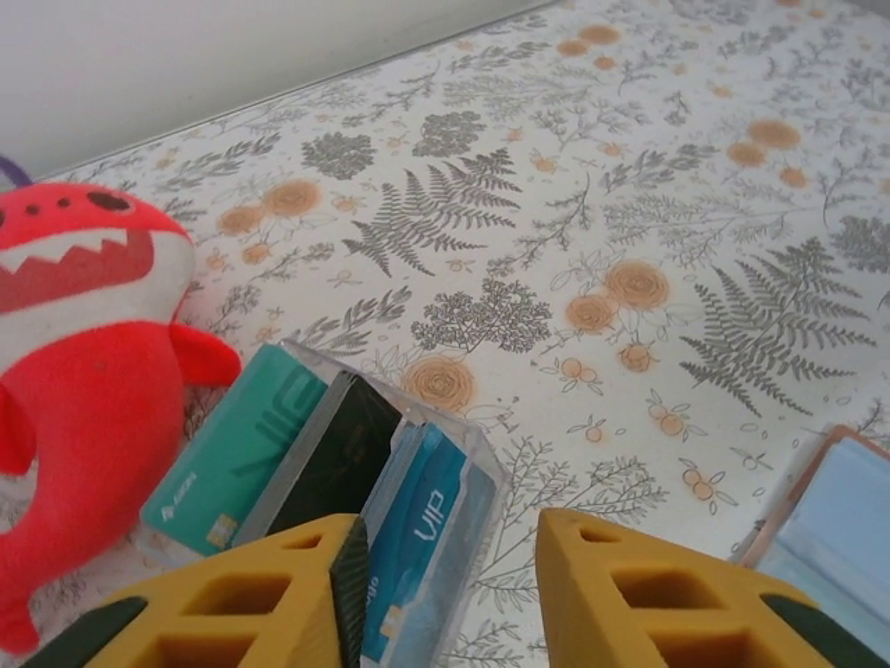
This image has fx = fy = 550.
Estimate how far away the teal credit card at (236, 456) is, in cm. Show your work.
Real span ≈ 8.5 cm
Opposite edges: (176, 541), (302, 366)
Span in pixels = √((302 − 176)² + (541 − 366)²) = 216 px
Depth = focal length × real span ÷ span in pixels = 550 × 8.5 ÷ 216 = 21.6 cm
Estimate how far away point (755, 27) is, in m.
0.55
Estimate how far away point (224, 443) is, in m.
0.22
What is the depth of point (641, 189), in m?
0.41
